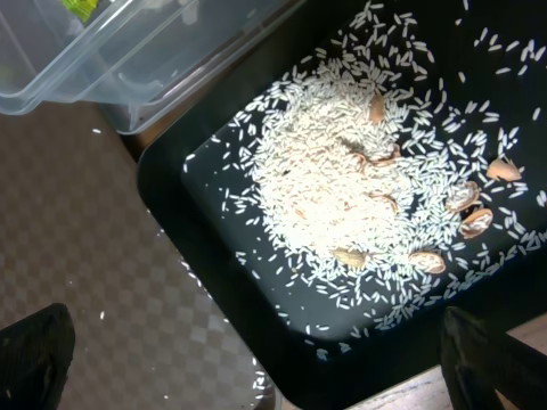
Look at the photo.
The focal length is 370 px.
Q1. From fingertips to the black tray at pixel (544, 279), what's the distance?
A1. About 17.5 cm.

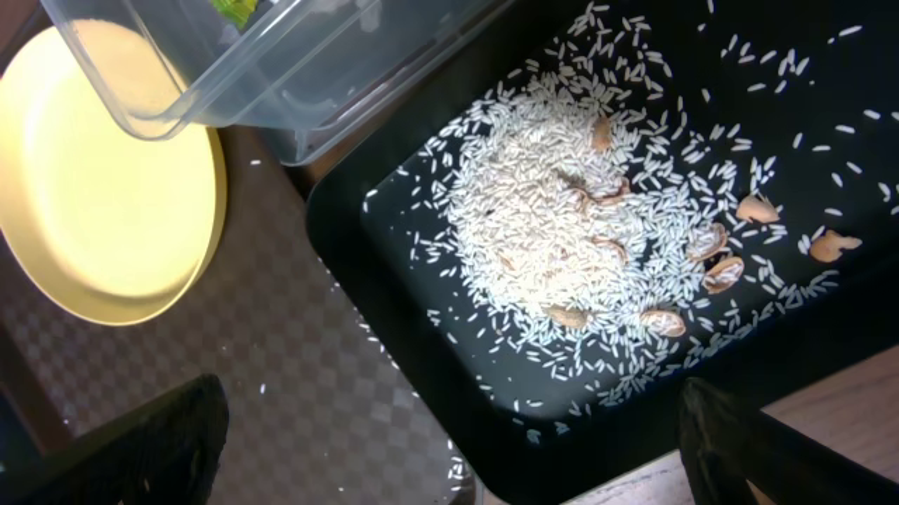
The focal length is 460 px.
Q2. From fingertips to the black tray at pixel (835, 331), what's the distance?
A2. About 18.1 cm.

